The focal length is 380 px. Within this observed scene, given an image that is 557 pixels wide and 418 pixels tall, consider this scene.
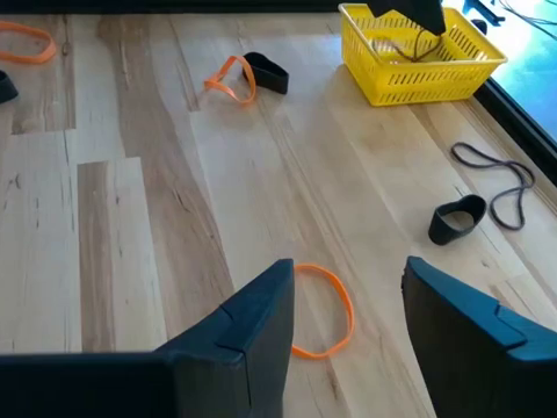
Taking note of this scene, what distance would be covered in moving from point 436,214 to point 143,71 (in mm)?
299

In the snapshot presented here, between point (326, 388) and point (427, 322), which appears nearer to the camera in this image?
point (427, 322)

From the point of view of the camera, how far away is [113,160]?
30.2 centimetres

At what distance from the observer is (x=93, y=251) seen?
25.5cm

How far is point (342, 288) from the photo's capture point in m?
0.249

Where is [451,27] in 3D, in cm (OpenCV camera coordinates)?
(20.4, -21.5, 42.3)

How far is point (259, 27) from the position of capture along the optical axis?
1.471 ft

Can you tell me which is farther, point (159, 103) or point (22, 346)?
point (159, 103)

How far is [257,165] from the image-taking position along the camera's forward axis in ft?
1.034

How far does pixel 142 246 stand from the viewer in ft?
0.854

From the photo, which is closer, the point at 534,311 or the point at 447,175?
the point at 534,311

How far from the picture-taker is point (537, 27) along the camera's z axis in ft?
8.486

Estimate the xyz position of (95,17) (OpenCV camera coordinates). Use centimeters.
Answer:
(-19.3, -20.3, 42.0)

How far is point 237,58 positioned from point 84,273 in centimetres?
23.9

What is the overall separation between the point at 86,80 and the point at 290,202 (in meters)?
0.221

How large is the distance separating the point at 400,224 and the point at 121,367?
0.916 feet

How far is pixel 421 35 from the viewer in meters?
0.436
